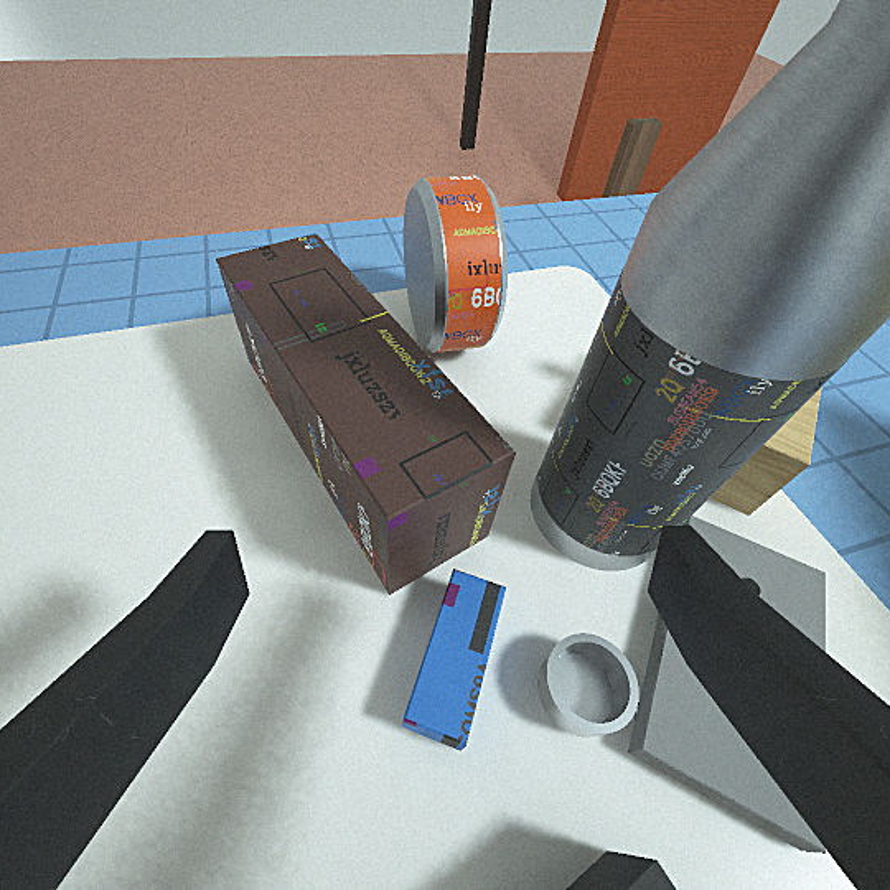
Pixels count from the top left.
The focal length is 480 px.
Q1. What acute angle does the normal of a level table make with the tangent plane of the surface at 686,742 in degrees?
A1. 90

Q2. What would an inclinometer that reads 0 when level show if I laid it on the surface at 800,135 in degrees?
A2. 65

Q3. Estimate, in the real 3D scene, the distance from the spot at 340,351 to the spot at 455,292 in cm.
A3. 7

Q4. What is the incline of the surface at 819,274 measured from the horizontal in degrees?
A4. 65

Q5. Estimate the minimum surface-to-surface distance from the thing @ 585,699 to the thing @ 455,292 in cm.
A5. 14

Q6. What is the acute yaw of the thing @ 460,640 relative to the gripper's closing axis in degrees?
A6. 71

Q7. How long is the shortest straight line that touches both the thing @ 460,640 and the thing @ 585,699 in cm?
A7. 2

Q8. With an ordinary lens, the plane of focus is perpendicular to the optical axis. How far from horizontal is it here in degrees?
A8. 38

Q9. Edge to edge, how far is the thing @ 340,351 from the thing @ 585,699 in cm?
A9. 5

